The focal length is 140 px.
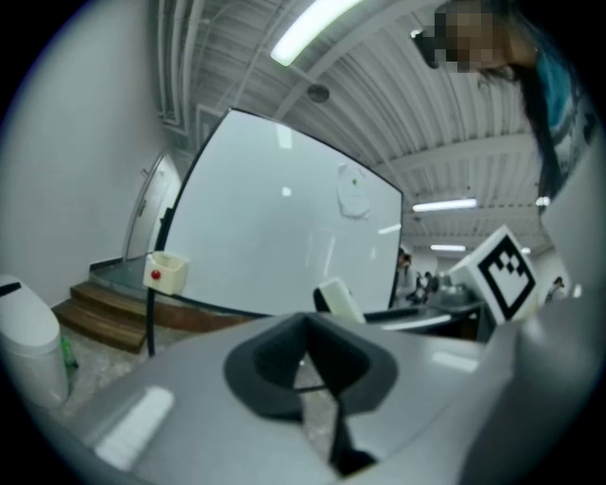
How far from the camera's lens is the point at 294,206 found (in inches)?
24.00

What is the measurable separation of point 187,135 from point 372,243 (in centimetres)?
297.5

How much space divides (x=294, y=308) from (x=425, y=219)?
394.1 centimetres

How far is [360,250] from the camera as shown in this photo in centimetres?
72.6

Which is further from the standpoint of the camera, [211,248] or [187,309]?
[187,309]

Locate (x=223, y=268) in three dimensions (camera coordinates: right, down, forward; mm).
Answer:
(-304, 100, 497)

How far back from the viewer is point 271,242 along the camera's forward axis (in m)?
0.566

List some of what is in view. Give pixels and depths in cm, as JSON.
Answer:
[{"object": "eraser", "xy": [339, 301], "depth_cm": 12.9}]

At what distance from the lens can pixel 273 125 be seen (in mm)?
594

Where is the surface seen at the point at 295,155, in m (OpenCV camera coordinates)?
(-0.039, -0.417, 0.627)

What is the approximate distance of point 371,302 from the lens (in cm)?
74.5

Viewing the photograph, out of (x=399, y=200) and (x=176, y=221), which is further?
(x=399, y=200)

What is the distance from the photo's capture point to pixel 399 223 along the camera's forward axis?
2.854 ft

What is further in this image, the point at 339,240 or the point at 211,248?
the point at 339,240

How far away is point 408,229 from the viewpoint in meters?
3.758

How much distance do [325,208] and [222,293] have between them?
1.880 feet

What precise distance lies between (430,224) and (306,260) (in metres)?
4.406

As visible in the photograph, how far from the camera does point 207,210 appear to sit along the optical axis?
48.6cm
